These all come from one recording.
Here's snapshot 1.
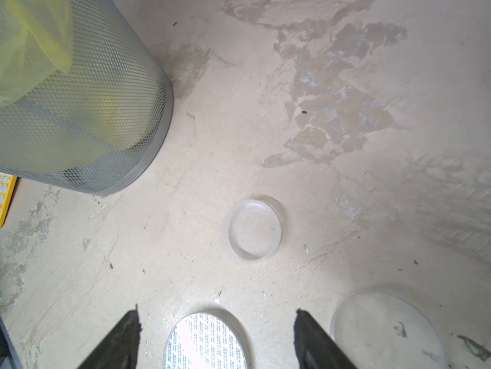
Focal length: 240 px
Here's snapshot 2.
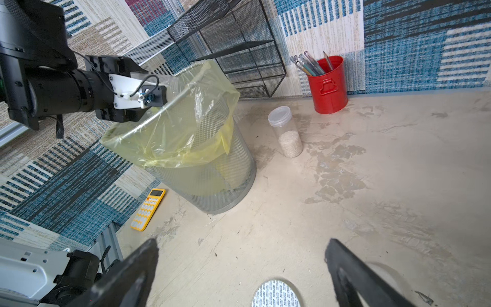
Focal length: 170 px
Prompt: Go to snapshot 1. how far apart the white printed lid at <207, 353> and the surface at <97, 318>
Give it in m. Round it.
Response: 0.16 m.

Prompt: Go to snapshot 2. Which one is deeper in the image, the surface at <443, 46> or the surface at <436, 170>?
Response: The surface at <443, 46>.

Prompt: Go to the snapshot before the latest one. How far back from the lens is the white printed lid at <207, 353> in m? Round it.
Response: 0.21 m.

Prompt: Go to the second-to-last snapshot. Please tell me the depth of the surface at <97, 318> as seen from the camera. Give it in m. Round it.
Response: 0.26 m.

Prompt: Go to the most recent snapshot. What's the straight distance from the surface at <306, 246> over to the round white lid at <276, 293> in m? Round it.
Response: 0.09 m.

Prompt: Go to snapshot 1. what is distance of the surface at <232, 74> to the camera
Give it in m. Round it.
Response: 0.30 m.

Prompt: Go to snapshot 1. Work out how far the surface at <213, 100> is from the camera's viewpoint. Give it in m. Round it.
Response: 0.30 m.

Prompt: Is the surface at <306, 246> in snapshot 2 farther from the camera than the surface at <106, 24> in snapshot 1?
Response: Yes.

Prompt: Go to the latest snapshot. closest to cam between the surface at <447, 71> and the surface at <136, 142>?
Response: The surface at <136, 142>.

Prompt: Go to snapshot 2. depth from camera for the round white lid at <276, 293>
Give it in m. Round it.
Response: 0.28 m.

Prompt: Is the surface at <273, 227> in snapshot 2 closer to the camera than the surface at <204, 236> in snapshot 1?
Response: No.

